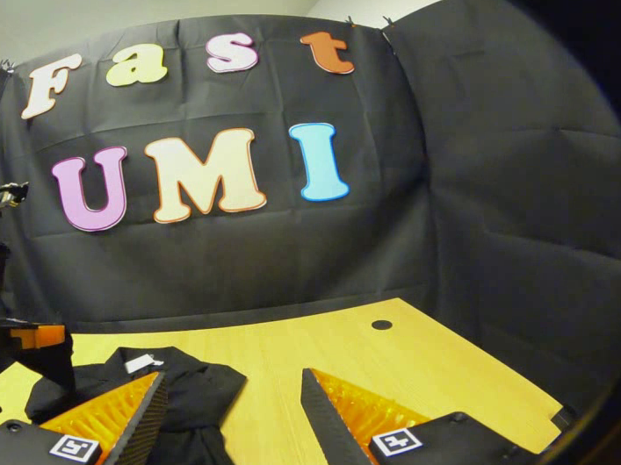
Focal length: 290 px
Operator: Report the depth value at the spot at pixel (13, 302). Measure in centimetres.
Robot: about 62.1 cm
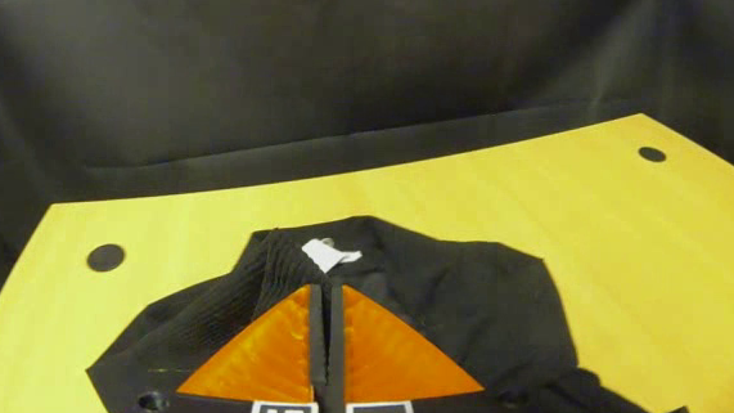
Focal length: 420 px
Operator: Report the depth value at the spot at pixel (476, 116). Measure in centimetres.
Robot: about 74.8 cm
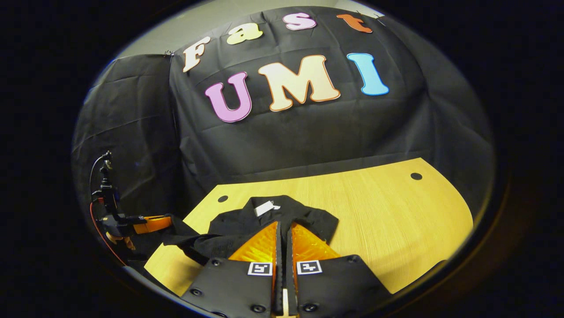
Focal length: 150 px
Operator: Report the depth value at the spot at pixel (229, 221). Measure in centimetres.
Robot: about 44.6 cm
